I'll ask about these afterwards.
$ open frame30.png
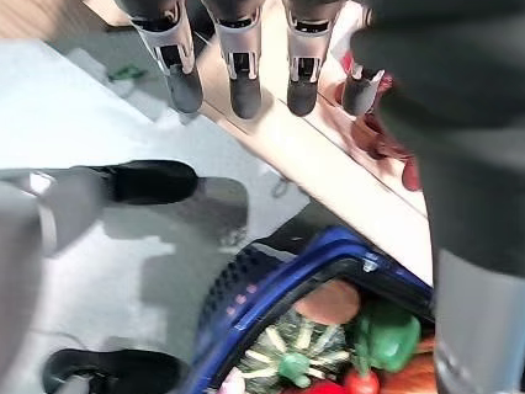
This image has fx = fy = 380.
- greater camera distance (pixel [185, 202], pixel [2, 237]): Pixel [185, 202].
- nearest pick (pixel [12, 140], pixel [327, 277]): Pixel [327, 277].
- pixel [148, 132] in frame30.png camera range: 59.9cm.
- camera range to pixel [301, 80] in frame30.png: 15.6cm.
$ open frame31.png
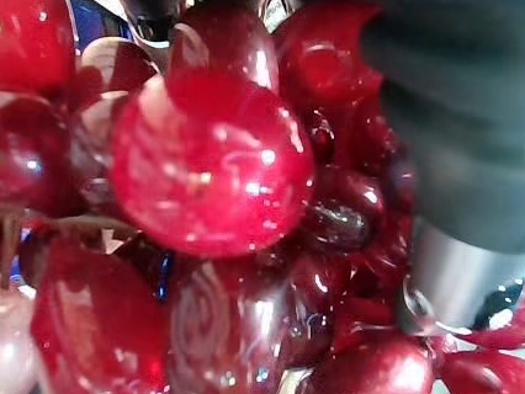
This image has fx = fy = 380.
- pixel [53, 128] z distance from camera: 8.3cm.
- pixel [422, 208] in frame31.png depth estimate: 6.8cm.
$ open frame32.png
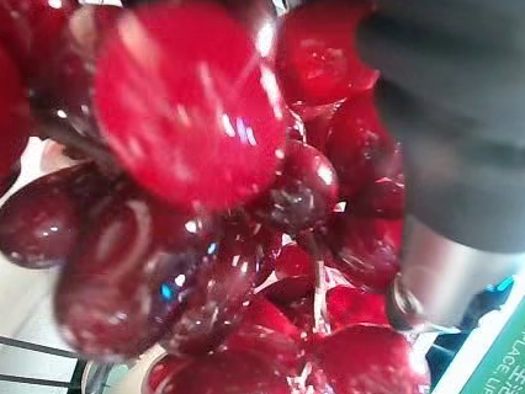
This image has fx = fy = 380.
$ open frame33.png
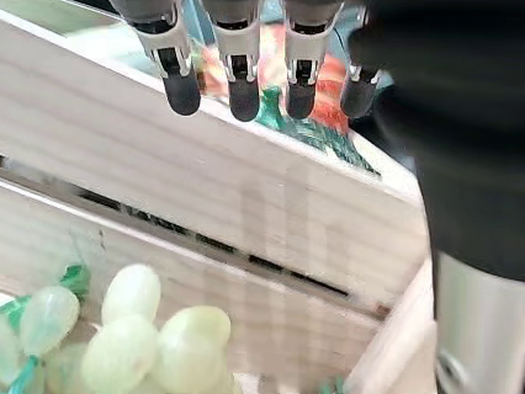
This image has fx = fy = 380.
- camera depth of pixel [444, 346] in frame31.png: 9.7cm.
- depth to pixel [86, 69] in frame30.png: 57.1cm.
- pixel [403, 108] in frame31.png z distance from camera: 6.1cm.
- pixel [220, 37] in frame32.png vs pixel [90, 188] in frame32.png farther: Pixel [90, 188] in frame32.png.
